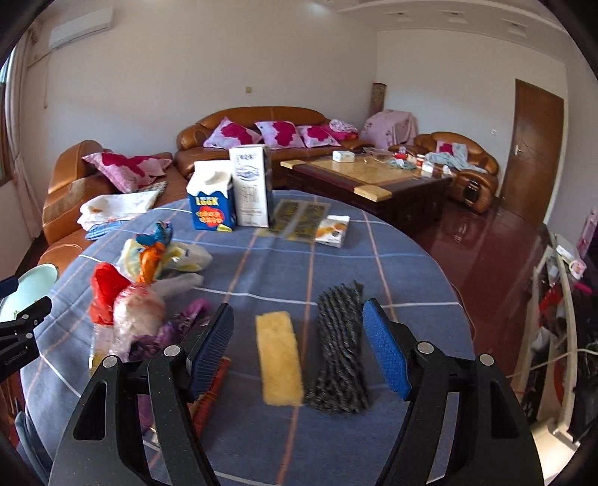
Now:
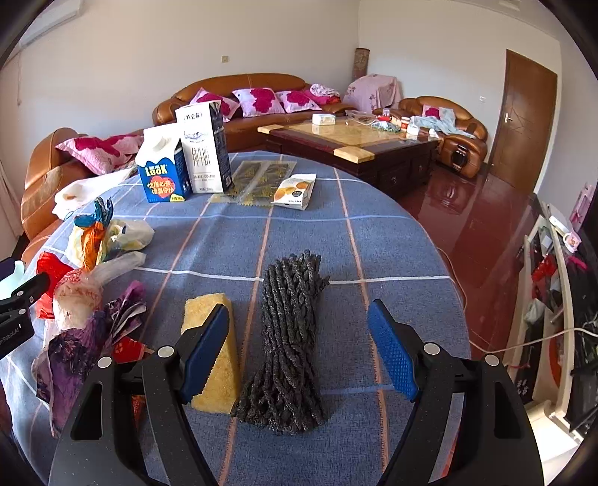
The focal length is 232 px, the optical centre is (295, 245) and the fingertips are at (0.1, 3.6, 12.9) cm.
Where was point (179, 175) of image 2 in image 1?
[229, 208]
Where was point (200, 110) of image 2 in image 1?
[253, 152]
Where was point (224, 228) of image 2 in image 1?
[273, 259]
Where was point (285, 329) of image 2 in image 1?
[341, 337]
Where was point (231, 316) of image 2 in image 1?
[291, 330]
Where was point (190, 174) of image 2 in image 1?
[237, 208]
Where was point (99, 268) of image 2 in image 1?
[159, 284]
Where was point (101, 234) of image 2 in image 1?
[161, 254]
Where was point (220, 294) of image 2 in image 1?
[286, 312]
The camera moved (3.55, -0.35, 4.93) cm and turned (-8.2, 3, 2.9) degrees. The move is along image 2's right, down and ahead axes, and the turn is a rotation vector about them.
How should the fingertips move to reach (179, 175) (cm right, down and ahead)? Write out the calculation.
Same point in image 1: (229, 208)
Lens distortion: too large to triangulate
Depth ≈ 27.8 cm
Right of the camera ≈ -15.8 cm
Down from the camera ≈ -9.5 cm
From the fingertips = (right, down, depth) - fingertips = (-15.8, -9.5, 27.8) - (0.1, 3.6, 12.9) = (-15.9, -13.1, 14.9) cm
Would closing now pinch that exact spot? no
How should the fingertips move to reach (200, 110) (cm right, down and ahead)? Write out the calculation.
Same point in image 1: (253, 152)
Lens distortion: too large to triangulate
Depth ≈ 23.3 cm
Right of the camera ≈ -11.8 cm
Down from the camera ≈ -16.7 cm
From the fingertips = (right, down, depth) - fingertips = (-11.8, -16.7, 23.3) - (0.1, 3.6, 12.9) = (-11.9, -20.3, 10.4) cm
Would closing now pinch that exact spot? no
